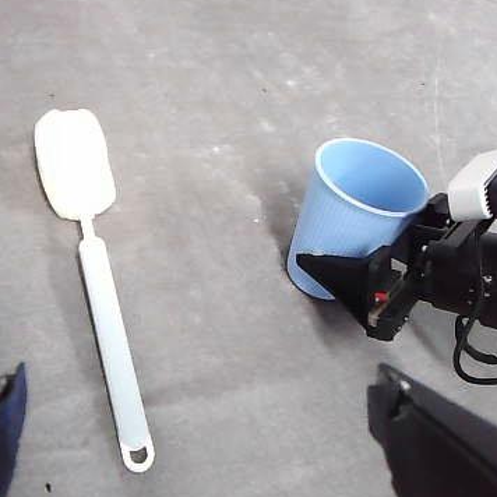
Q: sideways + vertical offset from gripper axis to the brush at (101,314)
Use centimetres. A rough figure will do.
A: It's 7 cm to the left and 11 cm down.
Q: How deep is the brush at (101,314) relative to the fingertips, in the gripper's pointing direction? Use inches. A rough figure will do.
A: Approximately 10 in.
